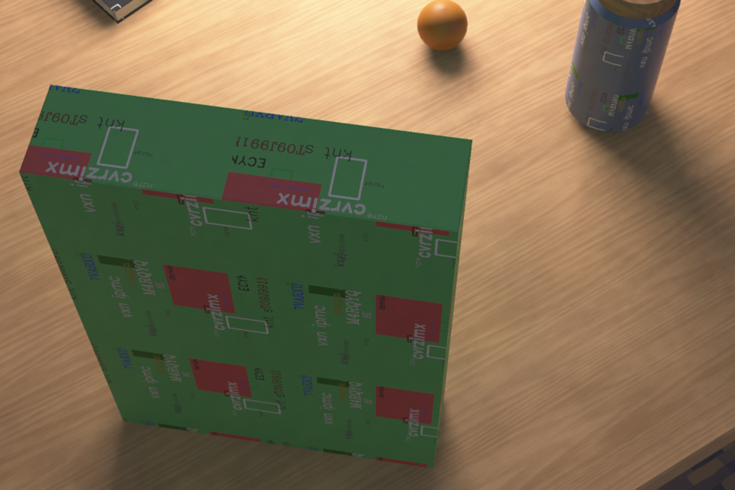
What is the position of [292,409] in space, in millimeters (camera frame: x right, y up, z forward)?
(-47, -103, 819)

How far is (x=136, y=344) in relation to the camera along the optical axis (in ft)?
2.534

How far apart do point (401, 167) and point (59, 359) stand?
15.07 inches

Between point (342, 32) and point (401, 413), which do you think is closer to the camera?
point (401, 413)

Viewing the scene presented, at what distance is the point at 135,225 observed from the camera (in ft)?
2.131

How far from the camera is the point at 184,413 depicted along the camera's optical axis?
852 millimetres

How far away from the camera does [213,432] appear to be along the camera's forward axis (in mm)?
874

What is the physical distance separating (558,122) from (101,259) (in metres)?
0.441

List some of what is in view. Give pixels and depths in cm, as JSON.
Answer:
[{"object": "ball", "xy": [442, 24], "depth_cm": 101.2}]

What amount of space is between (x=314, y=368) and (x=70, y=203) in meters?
0.189

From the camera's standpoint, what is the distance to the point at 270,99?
102.0cm

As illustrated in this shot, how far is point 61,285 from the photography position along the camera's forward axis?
93.7 centimetres

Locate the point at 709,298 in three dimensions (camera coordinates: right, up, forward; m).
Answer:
(0.242, -0.038, 0.929)

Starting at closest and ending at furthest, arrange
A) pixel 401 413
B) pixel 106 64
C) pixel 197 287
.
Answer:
pixel 197 287, pixel 401 413, pixel 106 64

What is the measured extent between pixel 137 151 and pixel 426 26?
437 mm

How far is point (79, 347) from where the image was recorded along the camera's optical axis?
0.912 meters

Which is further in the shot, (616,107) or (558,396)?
(616,107)

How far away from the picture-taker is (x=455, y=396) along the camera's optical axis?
2.926 ft
